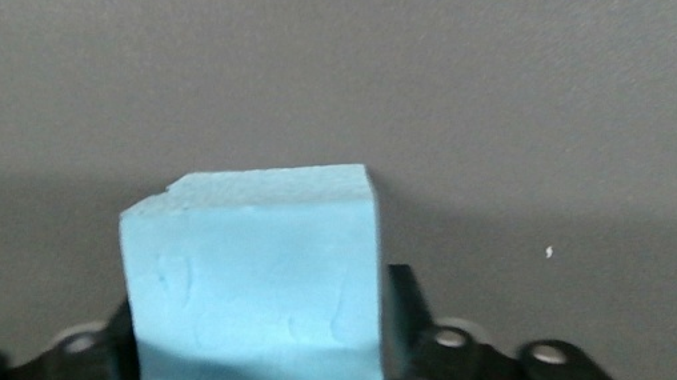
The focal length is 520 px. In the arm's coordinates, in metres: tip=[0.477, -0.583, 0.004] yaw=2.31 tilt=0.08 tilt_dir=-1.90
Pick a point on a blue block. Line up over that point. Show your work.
Blue block: at (255, 290)
Spot straight below the gripper: (280, 310)
Gap right in the image ≈ -0.001 m
Gap up in the image ≈ 0.023 m
Image right, in the arm's axes = (cos(yaw), sin(yaw)) = (cos(2.31), sin(2.31)) = (-0.674, 0.739)
Image up, in the arm's axes = (-sin(yaw), cos(yaw)) = (-0.739, -0.674)
Move = gap right * image right + gap up * image up = -0.001 * (-0.674, 0.739) + 0.023 * (-0.739, -0.674) = (-0.016, -0.016) m
New position = tip + move = (0.477, -0.583) + (-0.016, -0.016) = (0.461, -0.599) m
Distance to move = sqrt((-0.016)^2 + (-0.016)^2) = 0.023 m
Lined up to begin with (within 0.02 m)? 0.023 >= 0.02, so no
